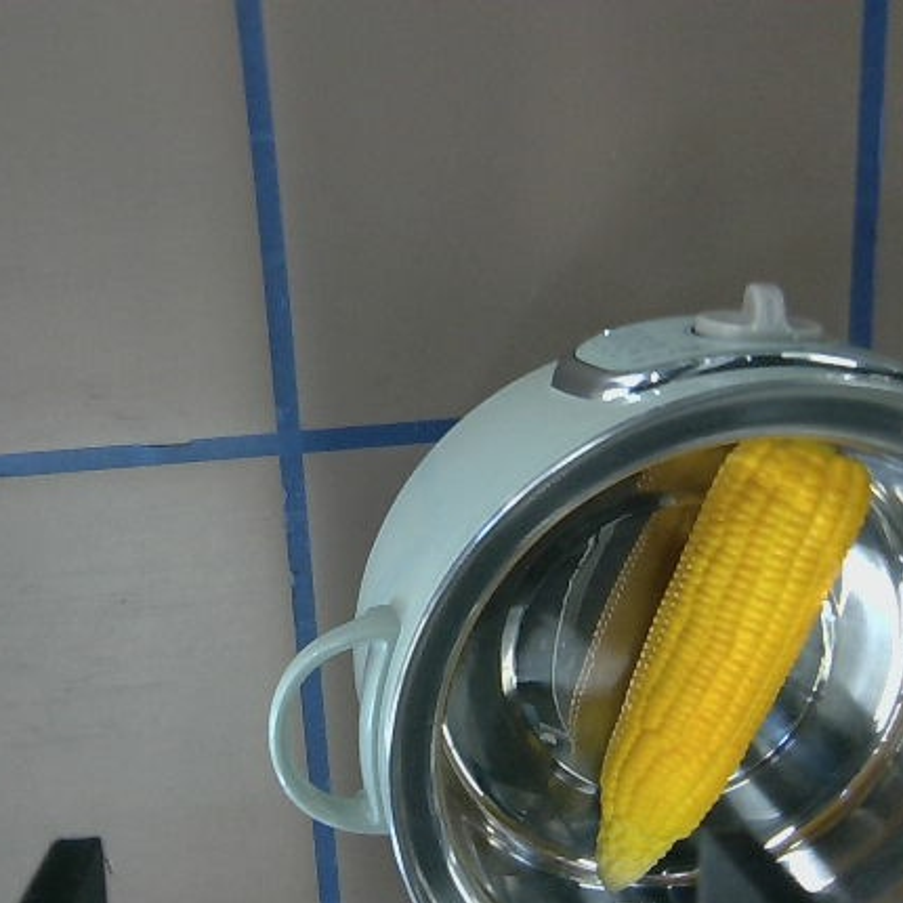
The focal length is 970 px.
Query: Should the jaws be shifted right to match up with the pot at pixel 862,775? Return a boolean.
Result: true
Query: In this picture, the corn at pixel 786,502 is left of the gripper or right?
Result: right
Query: Along the approach direction, how far must the gripper still advance to reach the pot? Answer in m.
Result: 0.217 metres
Query: Robot, how far forward along the gripper's pointing direction is the corn at pixel 786,502 from your fingertips? Answer in m.
Result: 0.168 metres
